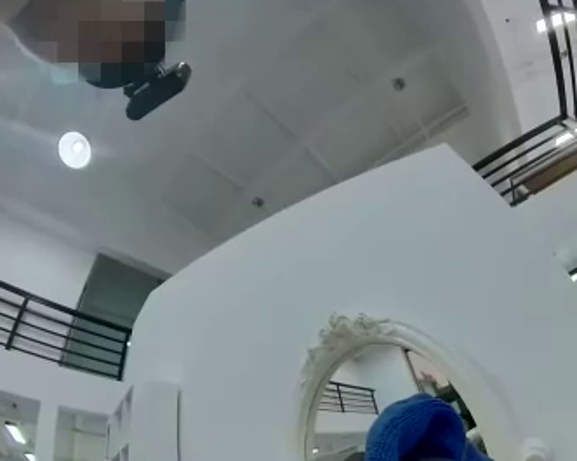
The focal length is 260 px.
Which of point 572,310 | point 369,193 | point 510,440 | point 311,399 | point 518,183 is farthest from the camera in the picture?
point 518,183

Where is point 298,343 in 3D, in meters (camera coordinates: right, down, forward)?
(0.015, 0.328, 0.745)

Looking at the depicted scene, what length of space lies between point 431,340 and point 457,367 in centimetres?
7.8

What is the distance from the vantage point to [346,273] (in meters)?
0.75

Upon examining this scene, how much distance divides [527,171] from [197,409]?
3420 millimetres

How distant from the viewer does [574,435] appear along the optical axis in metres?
0.15

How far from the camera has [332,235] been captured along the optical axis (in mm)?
916

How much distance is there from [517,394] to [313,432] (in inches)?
20.33

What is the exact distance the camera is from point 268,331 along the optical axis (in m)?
0.90

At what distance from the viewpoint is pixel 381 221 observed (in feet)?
2.54

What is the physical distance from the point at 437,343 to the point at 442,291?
134 mm

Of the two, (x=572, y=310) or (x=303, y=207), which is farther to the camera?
(x=303, y=207)

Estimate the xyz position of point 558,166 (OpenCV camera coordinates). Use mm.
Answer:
(2511, -900, 1823)

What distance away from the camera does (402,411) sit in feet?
0.26

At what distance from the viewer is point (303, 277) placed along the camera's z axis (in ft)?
2.98

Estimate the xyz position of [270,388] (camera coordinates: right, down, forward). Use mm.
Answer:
(-83, 471, 734)

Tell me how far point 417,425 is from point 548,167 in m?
3.15

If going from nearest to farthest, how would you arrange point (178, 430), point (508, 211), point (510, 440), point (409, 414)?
point (409, 414) < point (510, 440) < point (508, 211) < point (178, 430)

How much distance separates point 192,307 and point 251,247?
654 millimetres

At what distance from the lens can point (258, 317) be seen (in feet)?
3.28

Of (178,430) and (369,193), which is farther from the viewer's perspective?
(178,430)

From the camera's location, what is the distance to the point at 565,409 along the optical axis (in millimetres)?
180

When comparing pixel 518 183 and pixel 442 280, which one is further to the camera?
pixel 518 183
